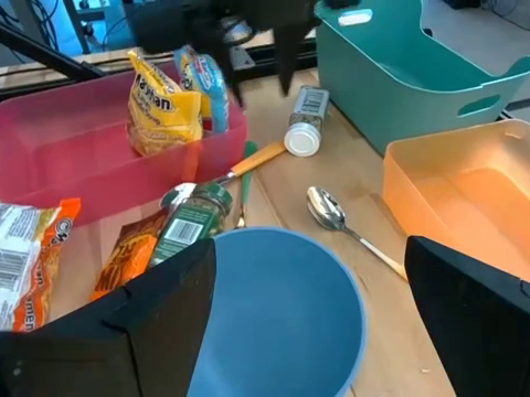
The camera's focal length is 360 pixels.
In the gripper's frame of reference, is the bowl at (264, 298) up or down from the jaws' axis, and how much in centimeters? -> 13.7 down
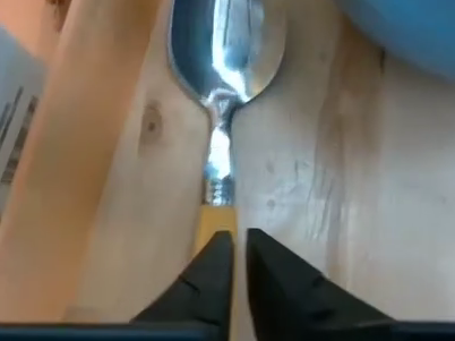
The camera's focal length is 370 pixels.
In the gripper's frame of reference, is the spoon at (223, 41) up or down from the jaws' axis, and how much in centimeters? -> 5.7 up
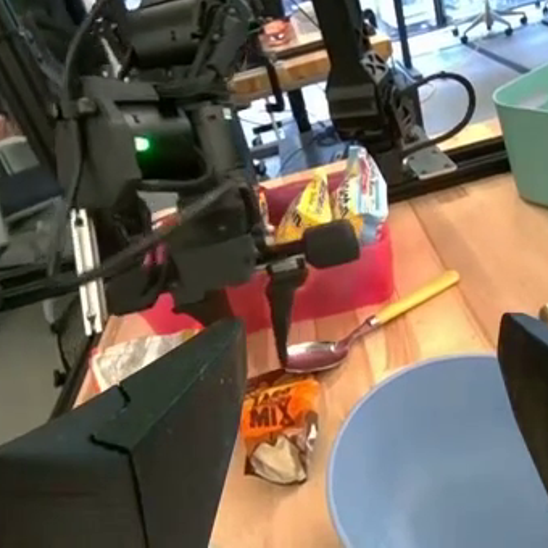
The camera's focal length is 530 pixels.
In the gripper's frame of reference, is the packet at (273, 411) up or down from the jaws' axis, and how much in centimeters? -> 18.7 down
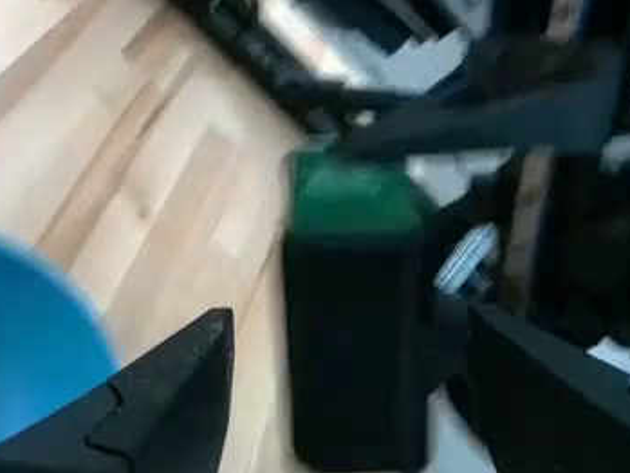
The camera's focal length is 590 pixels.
In the gripper's frame of reference, is the tin at (352, 313) up or down from the jaws' axis, and how much in centimeters? -> 0.2 up
